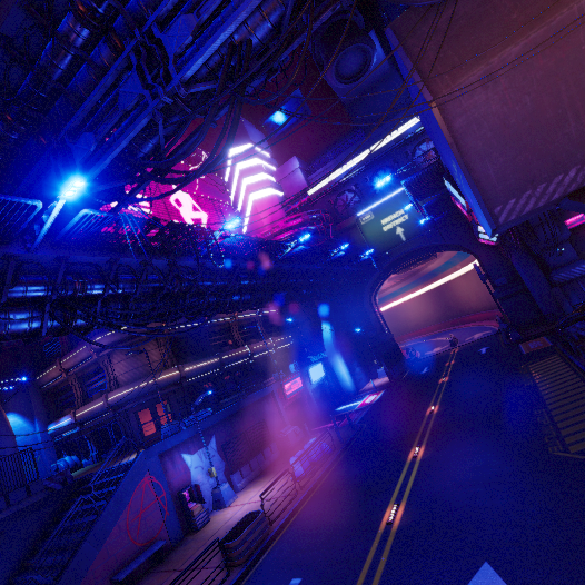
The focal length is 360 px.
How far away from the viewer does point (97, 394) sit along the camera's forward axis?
2881 centimetres

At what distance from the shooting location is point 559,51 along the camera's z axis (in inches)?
351

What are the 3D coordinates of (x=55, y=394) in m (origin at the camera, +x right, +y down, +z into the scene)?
(-22.48, 9.60, 32.43)

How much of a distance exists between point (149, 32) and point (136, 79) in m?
1.34

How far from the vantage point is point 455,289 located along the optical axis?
6155cm

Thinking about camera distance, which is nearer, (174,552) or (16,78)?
(16,78)

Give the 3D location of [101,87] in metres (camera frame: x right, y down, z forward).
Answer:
(-6.10, -6.55, 10.80)

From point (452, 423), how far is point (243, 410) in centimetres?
1355

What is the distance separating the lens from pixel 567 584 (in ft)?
25.6

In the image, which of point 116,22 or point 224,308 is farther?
point 224,308

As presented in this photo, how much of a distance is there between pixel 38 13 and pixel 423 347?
55338 mm

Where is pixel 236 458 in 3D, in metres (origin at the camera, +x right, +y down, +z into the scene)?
(-3.71, 10.79, 23.25)

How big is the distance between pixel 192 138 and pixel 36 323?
8.46m

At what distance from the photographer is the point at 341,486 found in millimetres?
16946

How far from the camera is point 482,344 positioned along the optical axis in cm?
3815

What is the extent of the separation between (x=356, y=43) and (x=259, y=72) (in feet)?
117

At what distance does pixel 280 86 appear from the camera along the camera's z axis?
5751cm

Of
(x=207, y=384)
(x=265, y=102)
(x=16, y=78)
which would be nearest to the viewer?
(x=265, y=102)

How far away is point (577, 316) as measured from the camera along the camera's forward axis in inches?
1062

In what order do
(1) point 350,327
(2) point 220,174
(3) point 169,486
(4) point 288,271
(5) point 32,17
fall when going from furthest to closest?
(2) point 220,174, (1) point 350,327, (4) point 288,271, (3) point 169,486, (5) point 32,17

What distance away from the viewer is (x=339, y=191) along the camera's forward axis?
46.6 m

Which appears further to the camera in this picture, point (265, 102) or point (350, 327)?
point (350, 327)

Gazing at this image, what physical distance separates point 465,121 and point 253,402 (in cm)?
2229
